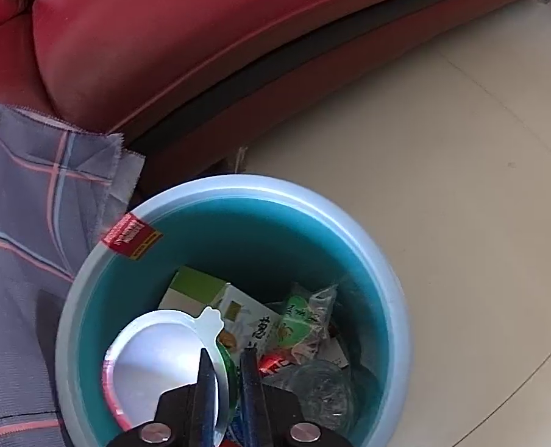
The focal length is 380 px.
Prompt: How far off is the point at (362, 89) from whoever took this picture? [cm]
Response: The camera is 81.9 centimeters from the point at (362, 89).

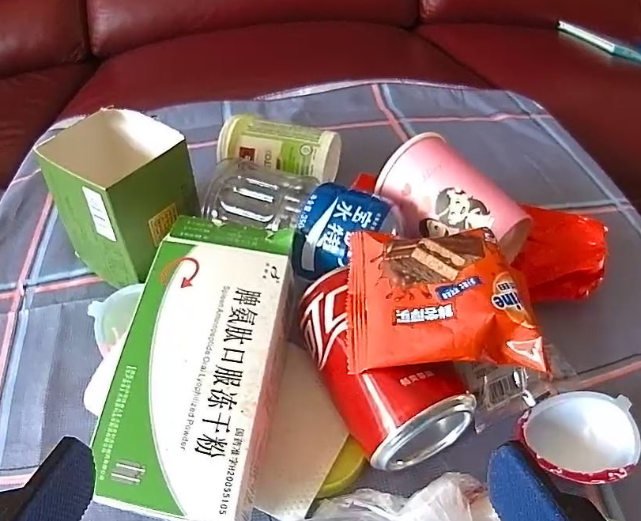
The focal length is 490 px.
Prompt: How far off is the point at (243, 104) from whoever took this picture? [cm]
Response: The camera is 50.0 centimeters from the point at (243, 104).

